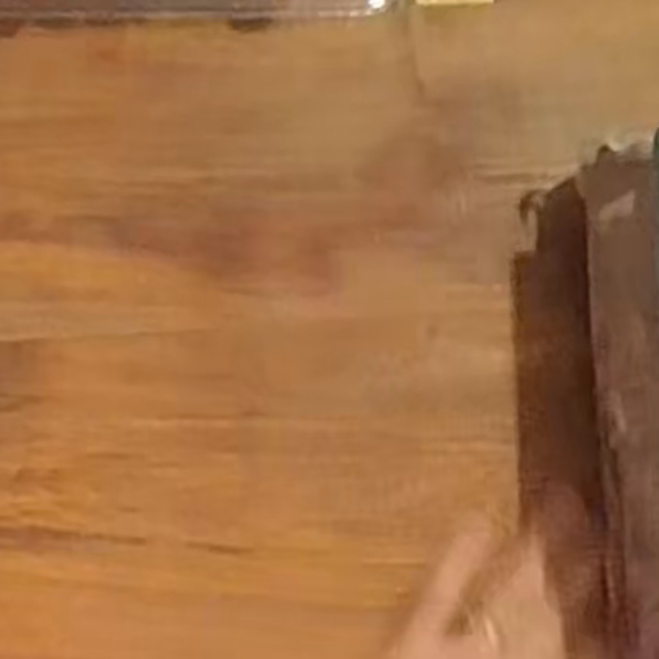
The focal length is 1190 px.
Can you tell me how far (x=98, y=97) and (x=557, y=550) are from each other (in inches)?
10.12

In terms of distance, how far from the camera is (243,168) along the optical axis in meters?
0.484

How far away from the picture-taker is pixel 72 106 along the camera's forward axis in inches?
18.78

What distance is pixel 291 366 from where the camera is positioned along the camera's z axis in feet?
1.580

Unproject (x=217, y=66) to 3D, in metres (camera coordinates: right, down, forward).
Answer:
(-0.046, -0.108, 0.488)

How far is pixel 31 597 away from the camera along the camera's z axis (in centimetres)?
45.7

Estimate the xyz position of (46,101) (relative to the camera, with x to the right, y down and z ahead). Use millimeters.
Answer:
(-115, -92, 475)

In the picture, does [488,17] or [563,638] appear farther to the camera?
[488,17]

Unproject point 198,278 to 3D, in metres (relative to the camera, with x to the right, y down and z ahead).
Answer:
(-0.053, -0.021, 0.479)

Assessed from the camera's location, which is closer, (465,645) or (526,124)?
(465,645)

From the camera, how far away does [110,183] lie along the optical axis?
0.477 m

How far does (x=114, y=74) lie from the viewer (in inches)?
18.95

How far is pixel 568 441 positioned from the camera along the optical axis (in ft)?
1.576

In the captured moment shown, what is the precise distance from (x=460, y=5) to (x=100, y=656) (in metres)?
0.306

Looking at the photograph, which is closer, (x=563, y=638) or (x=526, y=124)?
(x=563, y=638)

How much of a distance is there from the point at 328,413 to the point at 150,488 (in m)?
0.078

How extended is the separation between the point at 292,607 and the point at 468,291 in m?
0.146

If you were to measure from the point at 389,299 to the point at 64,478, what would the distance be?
0.492 ft

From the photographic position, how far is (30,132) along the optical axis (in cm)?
47.4

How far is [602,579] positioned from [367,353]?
0.409 ft

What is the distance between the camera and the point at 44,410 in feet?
1.535
